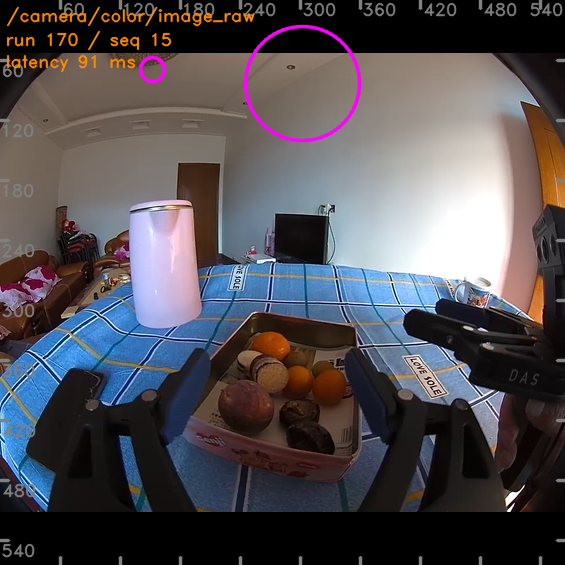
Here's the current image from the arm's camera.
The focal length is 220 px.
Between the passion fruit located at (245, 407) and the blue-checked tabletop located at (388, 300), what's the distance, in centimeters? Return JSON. {"result_cm": 43.6}
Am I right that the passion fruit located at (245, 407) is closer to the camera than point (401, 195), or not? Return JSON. {"result": true}
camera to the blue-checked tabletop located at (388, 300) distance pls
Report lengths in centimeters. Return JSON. {"result_cm": 46.7}
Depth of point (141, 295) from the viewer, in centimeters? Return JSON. {"result_cm": 32.0}
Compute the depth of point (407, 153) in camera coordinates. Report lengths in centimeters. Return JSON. {"result_cm": 102.7}
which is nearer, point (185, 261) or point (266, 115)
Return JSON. {"result": "point (185, 261)"}
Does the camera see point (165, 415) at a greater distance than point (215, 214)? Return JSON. {"result": false}
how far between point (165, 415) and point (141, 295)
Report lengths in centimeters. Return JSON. {"result_cm": 32.4}
